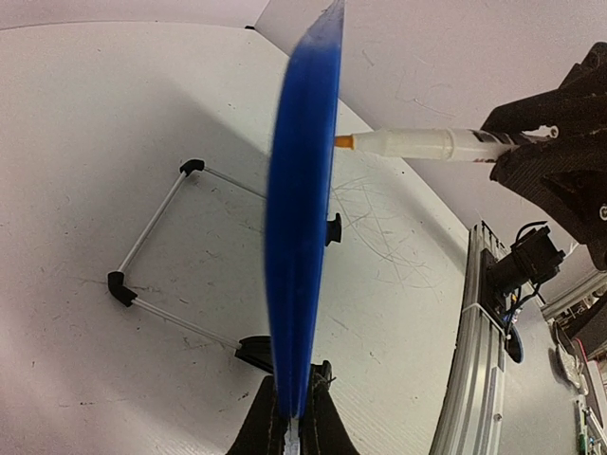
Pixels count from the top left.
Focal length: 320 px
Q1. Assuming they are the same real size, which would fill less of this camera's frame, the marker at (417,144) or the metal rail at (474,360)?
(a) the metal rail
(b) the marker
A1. a

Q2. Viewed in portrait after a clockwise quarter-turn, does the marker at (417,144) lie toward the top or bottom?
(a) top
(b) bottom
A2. b

